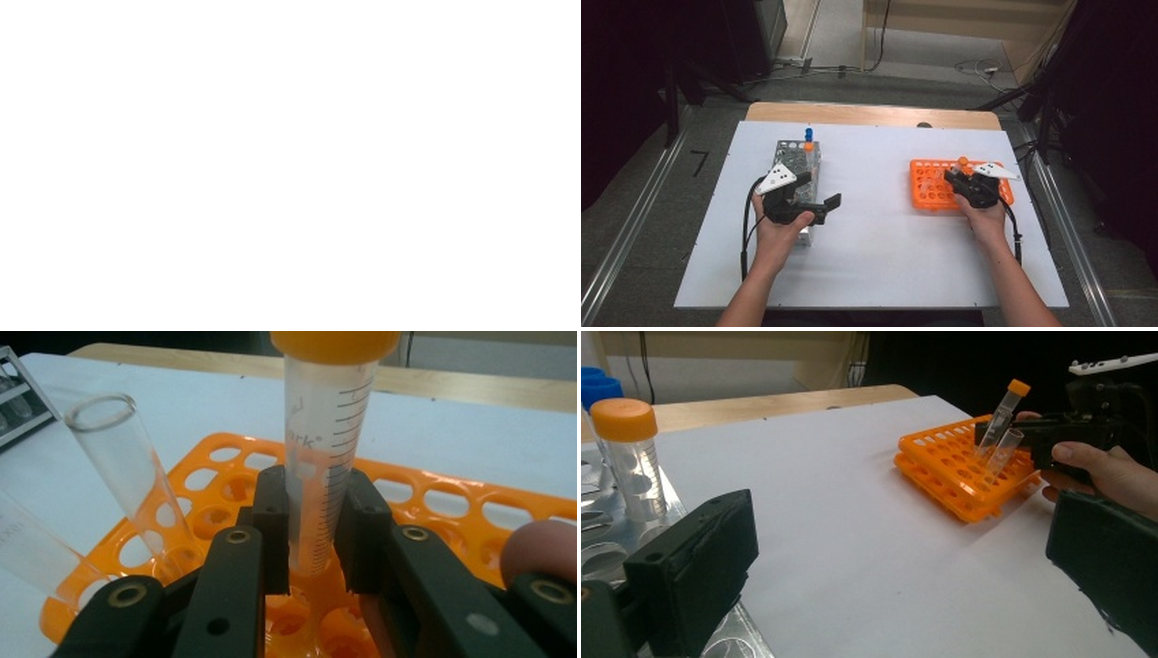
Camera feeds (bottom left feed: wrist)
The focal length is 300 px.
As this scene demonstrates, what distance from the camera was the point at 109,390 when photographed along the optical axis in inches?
13.70

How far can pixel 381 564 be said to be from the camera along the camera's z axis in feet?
0.248

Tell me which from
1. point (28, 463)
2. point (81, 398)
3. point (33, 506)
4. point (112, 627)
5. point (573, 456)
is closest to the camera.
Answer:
point (112, 627)

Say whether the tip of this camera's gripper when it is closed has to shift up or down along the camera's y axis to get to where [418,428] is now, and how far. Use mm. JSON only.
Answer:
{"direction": "up", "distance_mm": 60}

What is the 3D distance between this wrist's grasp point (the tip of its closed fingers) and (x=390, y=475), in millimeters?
49

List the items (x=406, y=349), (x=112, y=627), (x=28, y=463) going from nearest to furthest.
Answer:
(x=112, y=627) < (x=28, y=463) < (x=406, y=349)

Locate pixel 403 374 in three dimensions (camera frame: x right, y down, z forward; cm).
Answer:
(13.6, -14.2, 34.7)

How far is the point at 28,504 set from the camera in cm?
22.3

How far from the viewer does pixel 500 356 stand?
1.735 meters

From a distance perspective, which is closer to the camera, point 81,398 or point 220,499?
point 220,499

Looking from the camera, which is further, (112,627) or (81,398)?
(81,398)

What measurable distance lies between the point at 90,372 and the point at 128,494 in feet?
1.356

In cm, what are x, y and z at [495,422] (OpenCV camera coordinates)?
(16.5, -5.6, 23.2)

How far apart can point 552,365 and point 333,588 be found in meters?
2.191

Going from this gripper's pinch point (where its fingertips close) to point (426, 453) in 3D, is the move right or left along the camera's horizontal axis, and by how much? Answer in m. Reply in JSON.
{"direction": "right", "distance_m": 0.093}

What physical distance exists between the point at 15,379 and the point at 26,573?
29.4cm

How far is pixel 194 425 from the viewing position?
0.277m

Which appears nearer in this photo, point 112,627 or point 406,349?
point 112,627

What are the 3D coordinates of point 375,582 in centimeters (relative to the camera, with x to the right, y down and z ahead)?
(2.3, 2.3, 7.8)

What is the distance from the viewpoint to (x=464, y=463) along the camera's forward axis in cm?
20.5

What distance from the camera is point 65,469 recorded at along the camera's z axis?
250 millimetres

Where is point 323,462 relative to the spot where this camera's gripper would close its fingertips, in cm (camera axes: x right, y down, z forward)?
(-0.2, -1.3, -5.3)

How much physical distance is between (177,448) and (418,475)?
0.196 m

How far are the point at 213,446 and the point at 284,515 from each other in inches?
4.49

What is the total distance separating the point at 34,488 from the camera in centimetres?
23.6

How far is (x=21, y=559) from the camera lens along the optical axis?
8.9 centimetres

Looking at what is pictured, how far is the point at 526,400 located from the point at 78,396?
480mm
